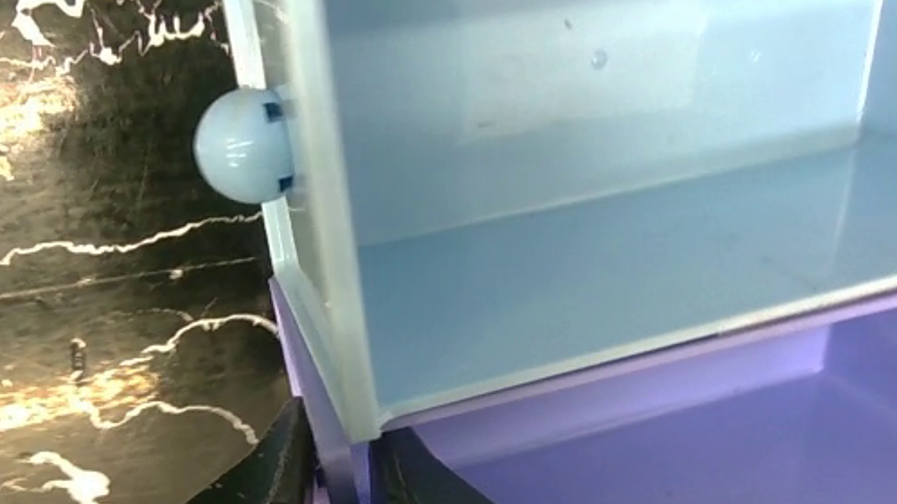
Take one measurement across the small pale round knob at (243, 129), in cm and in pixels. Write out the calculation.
Actual size ~ 1.8 cm
Opposite edges: (243, 87), (243, 202)
Size in pixels = 202 - 87 = 115 px
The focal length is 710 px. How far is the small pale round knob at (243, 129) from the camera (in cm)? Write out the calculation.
Distance = focal length * actual size / size in pixels = 710 * 1.8 / 115 = 11.1 cm
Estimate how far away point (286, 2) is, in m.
0.08
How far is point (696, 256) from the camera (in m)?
0.14
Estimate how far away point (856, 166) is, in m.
0.17
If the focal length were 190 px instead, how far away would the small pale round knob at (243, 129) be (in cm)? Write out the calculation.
Distance = focal length * actual size / size in pixels = 190 * 1.8 / 115 = 3.0 cm
